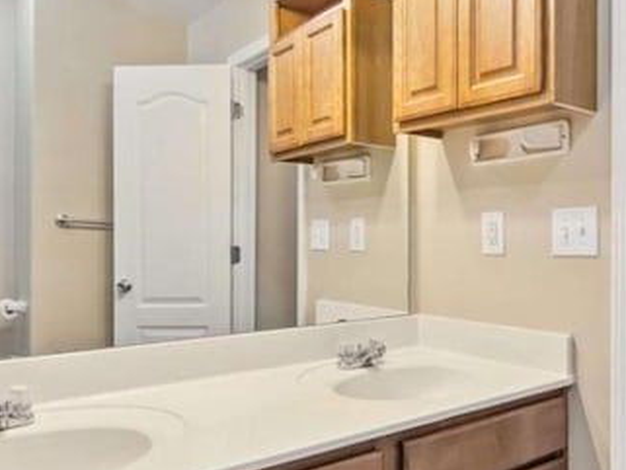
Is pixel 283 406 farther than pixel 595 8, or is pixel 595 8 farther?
pixel 595 8

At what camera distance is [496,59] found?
148cm

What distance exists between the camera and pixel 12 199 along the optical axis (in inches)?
51.8

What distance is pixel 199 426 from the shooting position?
111 cm

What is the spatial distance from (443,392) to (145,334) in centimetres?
76

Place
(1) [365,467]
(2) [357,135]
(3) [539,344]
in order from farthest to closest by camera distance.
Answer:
1. (2) [357,135]
2. (3) [539,344]
3. (1) [365,467]

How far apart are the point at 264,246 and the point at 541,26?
2.93ft

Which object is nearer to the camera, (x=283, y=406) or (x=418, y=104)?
(x=283, y=406)

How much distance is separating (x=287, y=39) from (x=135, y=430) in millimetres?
1166

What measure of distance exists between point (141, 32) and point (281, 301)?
779 mm

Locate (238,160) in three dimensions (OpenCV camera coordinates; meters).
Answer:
(-0.20, -0.20, 1.67)

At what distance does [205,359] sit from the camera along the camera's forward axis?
4.96ft

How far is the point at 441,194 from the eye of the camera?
1.89 m

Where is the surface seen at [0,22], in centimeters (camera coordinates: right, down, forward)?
(-65, -44, 131)

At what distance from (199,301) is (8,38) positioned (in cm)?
72

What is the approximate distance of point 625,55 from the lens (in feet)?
4.66

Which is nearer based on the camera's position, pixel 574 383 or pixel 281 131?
pixel 574 383

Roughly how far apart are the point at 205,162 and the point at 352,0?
727 mm

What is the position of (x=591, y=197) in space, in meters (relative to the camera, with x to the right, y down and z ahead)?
(0.69, -0.09, 1.47)

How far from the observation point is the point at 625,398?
138 centimetres

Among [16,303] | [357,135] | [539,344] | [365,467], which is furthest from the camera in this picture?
[357,135]

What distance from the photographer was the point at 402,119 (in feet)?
5.73

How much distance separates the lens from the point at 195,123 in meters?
1.60
